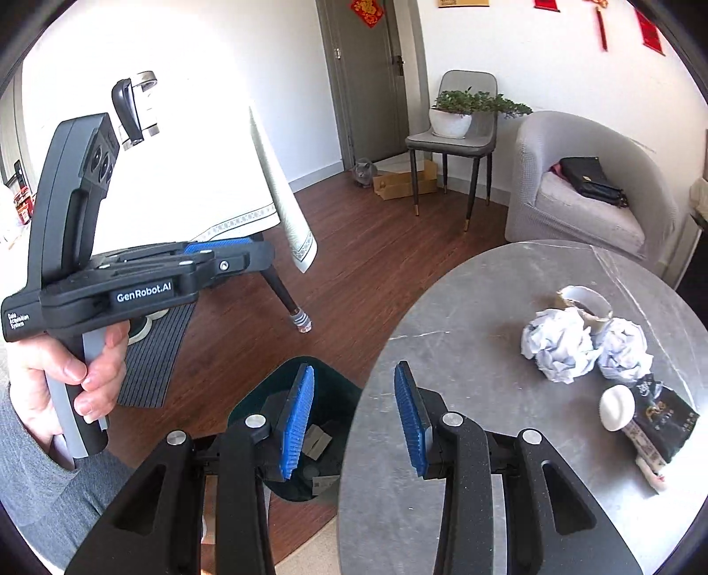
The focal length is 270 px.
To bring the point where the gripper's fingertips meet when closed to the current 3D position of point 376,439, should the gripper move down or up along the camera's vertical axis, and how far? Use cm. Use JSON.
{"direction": "down", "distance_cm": 4.8}

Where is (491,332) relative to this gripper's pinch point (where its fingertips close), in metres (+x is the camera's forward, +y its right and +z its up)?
(0.061, 0.106, 0.010)

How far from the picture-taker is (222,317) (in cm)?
102.6

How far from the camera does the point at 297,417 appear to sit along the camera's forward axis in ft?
0.29

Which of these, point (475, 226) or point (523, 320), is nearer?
point (523, 320)

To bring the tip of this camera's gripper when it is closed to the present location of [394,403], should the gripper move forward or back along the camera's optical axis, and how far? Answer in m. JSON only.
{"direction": "forward", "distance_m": 0.033}

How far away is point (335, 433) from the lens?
24.78 inches

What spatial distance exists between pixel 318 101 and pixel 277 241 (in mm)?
1284

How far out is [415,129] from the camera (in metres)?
2.44

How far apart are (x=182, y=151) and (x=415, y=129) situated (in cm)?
275.1

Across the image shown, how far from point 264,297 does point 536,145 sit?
120.0 centimetres

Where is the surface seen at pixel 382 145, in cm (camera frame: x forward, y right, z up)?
(229.6, 27.3, 145.8)

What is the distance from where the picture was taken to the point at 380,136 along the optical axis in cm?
223.8

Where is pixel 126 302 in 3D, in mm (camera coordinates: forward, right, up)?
(81, -91, -2)

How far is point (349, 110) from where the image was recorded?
6.215 ft

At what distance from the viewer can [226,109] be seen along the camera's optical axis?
387 millimetres

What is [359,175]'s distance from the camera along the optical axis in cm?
169.7

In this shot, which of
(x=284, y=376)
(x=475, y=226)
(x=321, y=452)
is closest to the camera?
(x=284, y=376)

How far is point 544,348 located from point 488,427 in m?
0.06

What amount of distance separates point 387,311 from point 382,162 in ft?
6.08

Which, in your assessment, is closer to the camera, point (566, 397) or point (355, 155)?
point (566, 397)

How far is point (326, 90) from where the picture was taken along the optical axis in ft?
5.61

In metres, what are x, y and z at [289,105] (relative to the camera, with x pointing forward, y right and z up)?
(1.598, -0.471, 1.420)

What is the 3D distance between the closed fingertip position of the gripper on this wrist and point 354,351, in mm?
712

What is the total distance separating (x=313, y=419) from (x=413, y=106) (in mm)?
2873

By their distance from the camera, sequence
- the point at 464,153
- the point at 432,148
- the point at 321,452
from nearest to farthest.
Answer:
the point at 321,452 < the point at 464,153 < the point at 432,148
